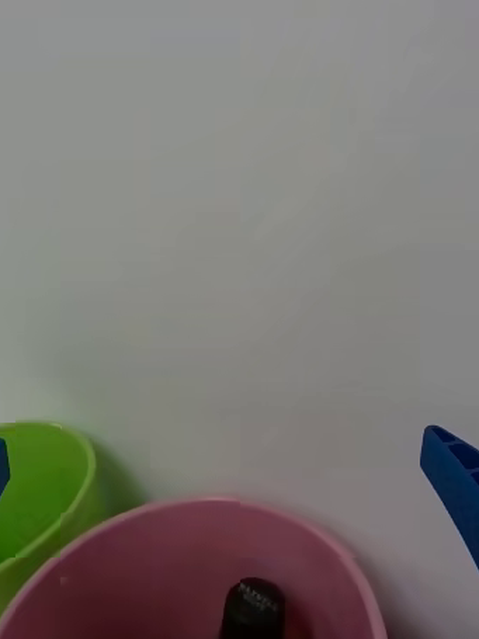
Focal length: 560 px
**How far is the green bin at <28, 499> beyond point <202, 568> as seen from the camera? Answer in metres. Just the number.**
0.112

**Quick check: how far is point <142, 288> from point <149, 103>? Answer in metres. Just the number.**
0.097

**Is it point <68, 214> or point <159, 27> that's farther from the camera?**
point <68, 214>

